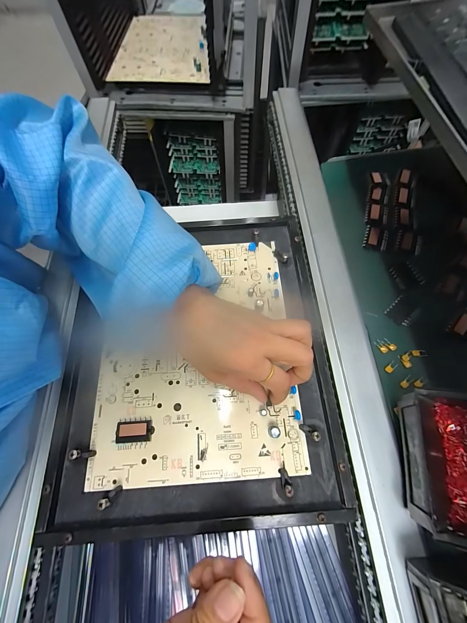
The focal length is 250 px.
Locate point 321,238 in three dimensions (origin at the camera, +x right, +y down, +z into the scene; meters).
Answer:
(0.114, -0.095, 0.328)

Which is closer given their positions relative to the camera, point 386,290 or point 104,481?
point 104,481

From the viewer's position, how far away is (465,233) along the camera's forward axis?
30.9 centimetres

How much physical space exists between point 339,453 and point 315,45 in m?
0.700

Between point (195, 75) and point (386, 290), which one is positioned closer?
point (386, 290)

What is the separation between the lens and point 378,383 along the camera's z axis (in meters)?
0.261

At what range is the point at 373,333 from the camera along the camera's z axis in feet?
0.922

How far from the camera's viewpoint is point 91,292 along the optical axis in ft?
0.917

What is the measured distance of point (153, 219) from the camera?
23.5 centimetres

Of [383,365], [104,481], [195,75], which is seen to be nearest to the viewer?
[104,481]

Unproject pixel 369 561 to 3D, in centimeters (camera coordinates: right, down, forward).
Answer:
(11.5, 21.1, 21.3)

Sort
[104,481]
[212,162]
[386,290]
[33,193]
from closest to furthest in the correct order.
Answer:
[33,193] → [104,481] → [386,290] → [212,162]

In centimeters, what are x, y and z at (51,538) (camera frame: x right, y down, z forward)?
(-15.1, 18.9, 21.0)

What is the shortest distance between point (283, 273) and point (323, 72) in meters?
0.514

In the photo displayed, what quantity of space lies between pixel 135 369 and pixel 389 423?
26.2 cm

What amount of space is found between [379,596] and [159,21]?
1038 mm

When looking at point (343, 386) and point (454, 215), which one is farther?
point (454, 215)

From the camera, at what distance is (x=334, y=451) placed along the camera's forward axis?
0.751ft

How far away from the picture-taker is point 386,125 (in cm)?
59.0

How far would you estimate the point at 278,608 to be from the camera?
9.91 inches

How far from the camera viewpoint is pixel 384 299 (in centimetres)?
29.4

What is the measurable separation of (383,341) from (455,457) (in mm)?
114

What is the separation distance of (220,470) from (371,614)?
15.8cm
